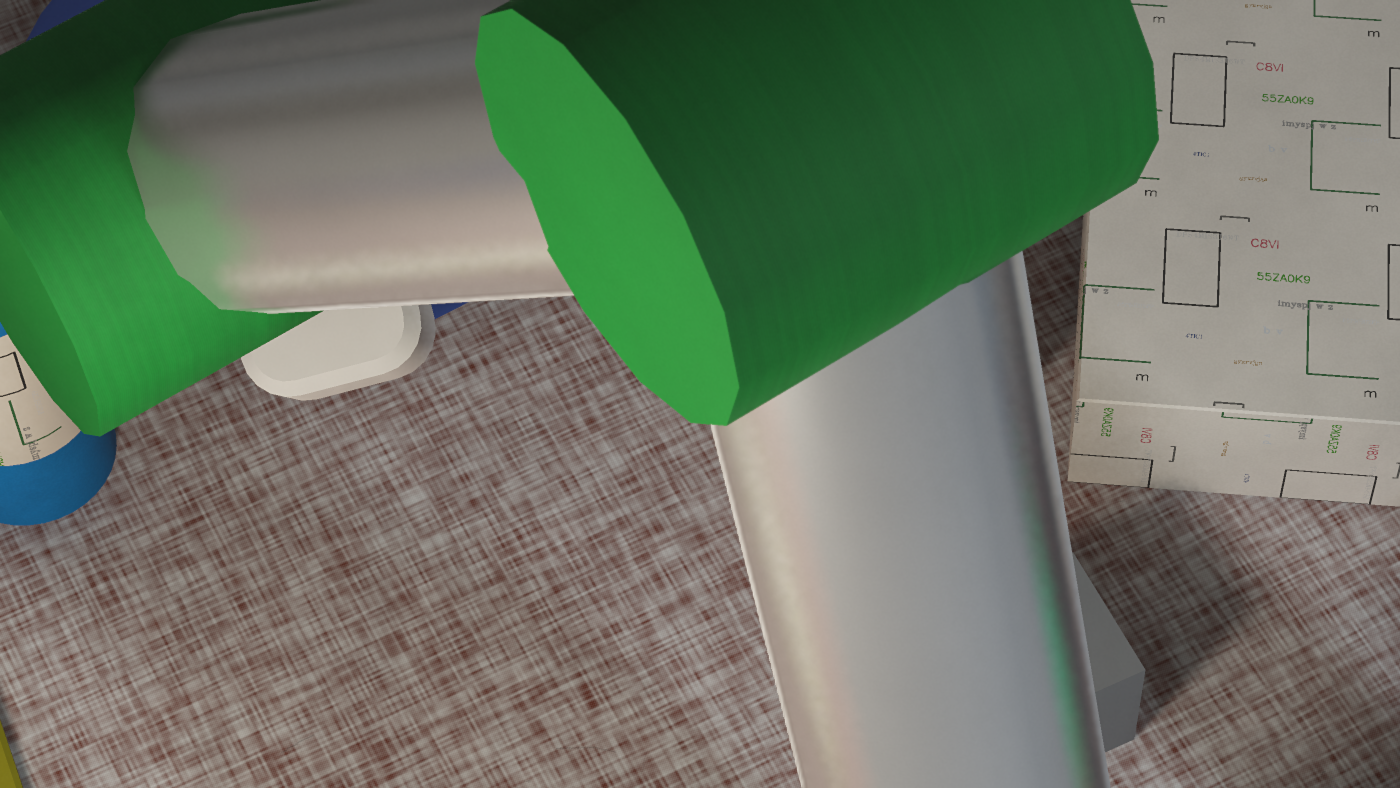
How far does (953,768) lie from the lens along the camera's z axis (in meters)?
0.921

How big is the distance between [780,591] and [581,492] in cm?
44.1

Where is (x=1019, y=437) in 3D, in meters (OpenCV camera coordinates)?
(0.072, 0.010, 0.868)

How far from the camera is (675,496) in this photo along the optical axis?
1331mm

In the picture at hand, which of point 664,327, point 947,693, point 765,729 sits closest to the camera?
point 664,327

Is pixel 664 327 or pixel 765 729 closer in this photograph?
pixel 664 327

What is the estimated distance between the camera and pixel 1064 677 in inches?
36.49

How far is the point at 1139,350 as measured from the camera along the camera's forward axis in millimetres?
1295

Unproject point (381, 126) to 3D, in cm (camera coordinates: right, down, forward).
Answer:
(-7.3, -6.1, 88.2)

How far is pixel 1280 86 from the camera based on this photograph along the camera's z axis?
4.437 feet

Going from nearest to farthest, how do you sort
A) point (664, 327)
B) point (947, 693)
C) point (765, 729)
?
point (664, 327) < point (947, 693) < point (765, 729)

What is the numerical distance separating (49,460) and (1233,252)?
1.344ft

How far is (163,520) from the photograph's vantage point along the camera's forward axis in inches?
52.37

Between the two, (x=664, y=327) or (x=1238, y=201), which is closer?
(x=664, y=327)

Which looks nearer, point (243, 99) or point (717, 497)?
point (243, 99)

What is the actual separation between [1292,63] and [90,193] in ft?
1.774

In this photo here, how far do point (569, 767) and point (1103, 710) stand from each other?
17.8cm

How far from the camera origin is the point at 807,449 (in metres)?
0.849

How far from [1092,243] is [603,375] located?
17.9cm

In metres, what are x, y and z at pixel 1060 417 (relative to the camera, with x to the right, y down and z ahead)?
(0.126, 0.008, 1.345)

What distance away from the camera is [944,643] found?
0.890 metres

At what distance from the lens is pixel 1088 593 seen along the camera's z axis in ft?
4.104

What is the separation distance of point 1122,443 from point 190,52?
0.447m
